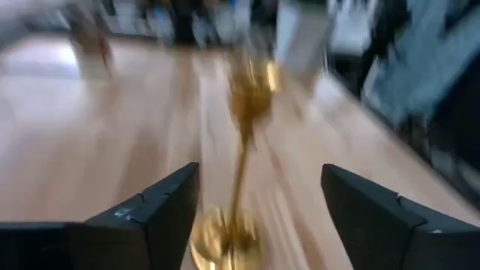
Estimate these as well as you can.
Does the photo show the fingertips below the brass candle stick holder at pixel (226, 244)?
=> no
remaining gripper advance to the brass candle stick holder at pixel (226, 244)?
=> roughly 0.070 m
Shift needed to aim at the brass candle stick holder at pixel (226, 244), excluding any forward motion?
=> left 0.024 m, down 0.105 m
